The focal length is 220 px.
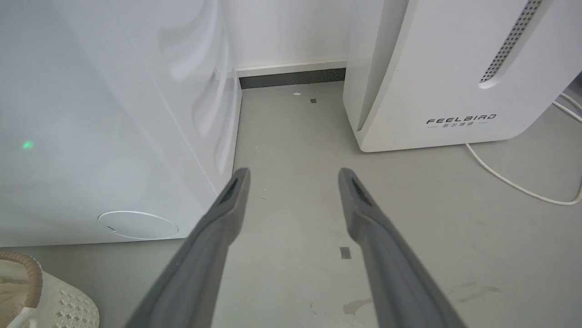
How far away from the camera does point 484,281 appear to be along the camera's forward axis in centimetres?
34.6

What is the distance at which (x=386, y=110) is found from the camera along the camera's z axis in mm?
411

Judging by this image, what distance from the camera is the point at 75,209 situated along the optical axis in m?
0.29

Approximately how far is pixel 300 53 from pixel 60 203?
0.65m

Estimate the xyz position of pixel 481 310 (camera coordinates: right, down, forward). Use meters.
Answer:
(0.288, 0.223, 0.321)

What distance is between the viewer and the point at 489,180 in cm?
45.8

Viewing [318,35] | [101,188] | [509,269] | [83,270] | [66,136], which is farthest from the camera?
[318,35]

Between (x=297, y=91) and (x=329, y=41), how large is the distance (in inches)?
6.64

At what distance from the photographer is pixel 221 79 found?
1.655ft

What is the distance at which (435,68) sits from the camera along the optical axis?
13.43 inches

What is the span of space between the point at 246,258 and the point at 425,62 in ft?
1.42

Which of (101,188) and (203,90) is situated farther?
(203,90)

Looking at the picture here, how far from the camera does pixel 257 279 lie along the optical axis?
0.37 meters

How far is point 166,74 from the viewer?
0.814ft

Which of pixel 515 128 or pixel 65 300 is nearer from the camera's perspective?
pixel 65 300

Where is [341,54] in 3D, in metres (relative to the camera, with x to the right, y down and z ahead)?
(0.156, -0.323, 0.677)

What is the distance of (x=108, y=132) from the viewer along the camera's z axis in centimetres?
19.7

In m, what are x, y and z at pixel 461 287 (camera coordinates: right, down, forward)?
(0.271, 0.199, 0.344)

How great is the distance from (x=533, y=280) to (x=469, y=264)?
99 mm

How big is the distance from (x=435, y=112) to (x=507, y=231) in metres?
0.25

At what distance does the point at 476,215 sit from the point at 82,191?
24.60 inches

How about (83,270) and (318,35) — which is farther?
(318,35)

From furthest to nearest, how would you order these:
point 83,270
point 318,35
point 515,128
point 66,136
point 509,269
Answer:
point 318,35 > point 515,128 > point 83,270 > point 509,269 > point 66,136
